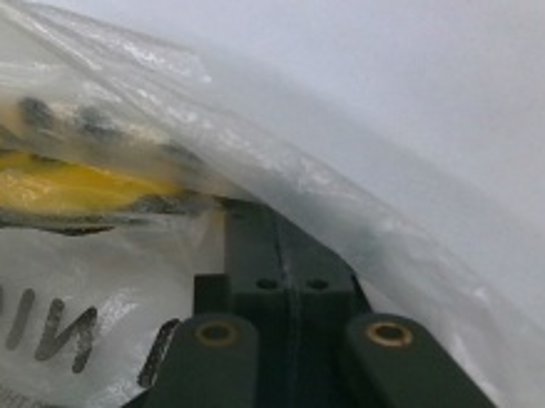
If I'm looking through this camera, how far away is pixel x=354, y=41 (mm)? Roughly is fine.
139
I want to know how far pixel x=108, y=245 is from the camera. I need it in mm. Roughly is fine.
107
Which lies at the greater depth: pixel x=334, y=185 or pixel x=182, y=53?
pixel x=182, y=53
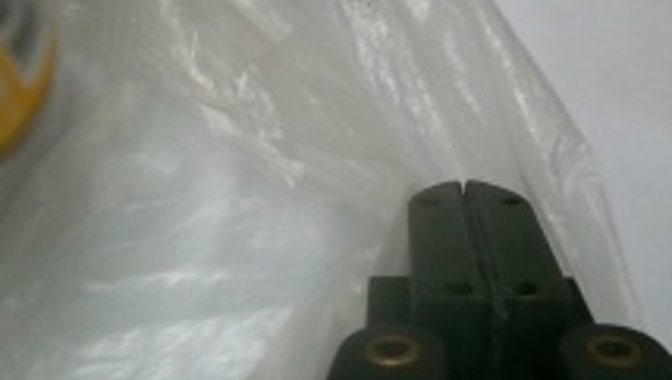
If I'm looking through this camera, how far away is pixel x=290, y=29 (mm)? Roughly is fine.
128
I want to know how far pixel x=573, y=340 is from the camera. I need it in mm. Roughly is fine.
70
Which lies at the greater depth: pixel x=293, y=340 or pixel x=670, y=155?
pixel x=670, y=155
